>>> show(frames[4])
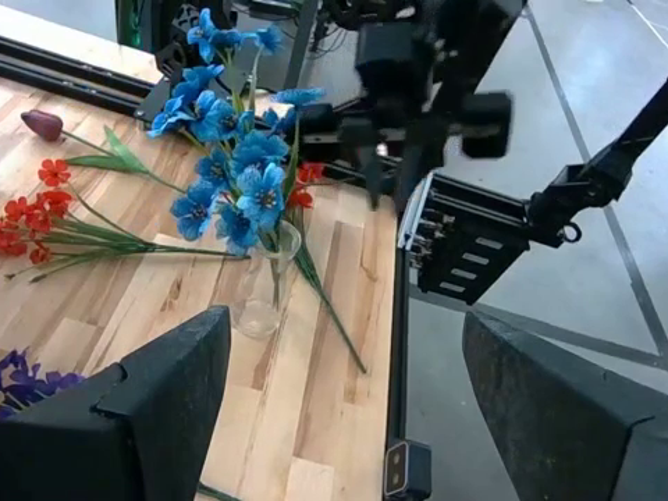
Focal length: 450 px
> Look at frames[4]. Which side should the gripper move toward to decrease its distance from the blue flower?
left
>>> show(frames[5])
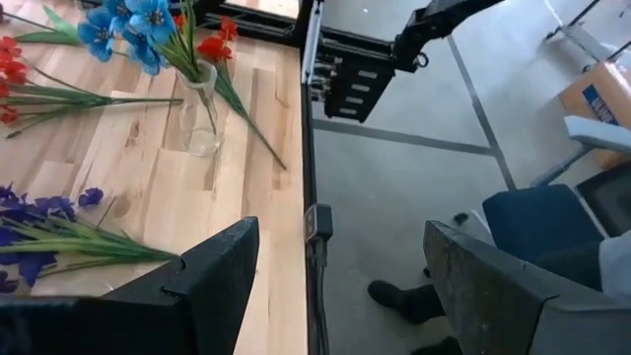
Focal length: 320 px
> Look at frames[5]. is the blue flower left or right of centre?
left
